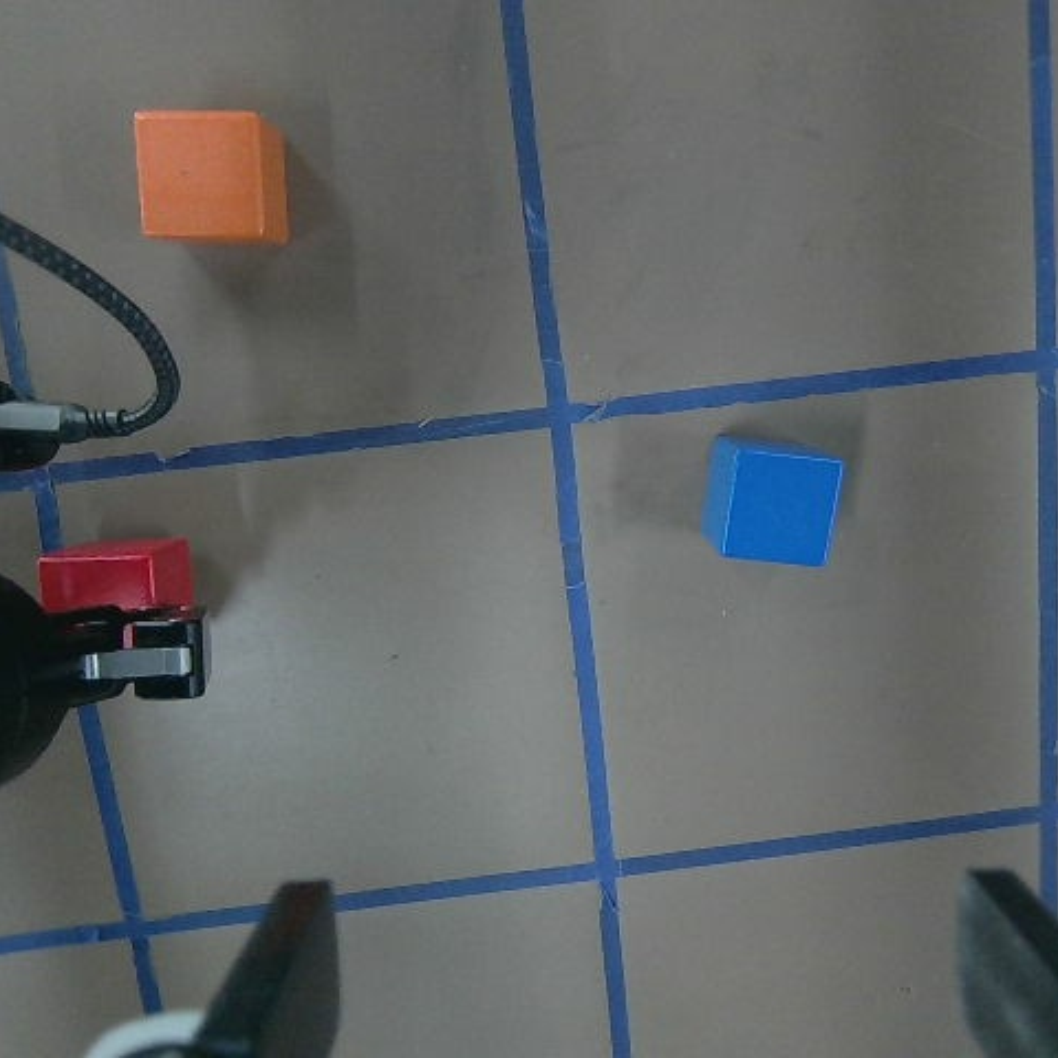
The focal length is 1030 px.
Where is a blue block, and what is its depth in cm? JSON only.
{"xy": [772, 494], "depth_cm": 45.6}
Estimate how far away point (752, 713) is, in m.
0.530
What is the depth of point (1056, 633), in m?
0.529
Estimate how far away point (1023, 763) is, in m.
0.543
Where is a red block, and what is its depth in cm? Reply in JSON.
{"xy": [131, 574], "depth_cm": 44.5}
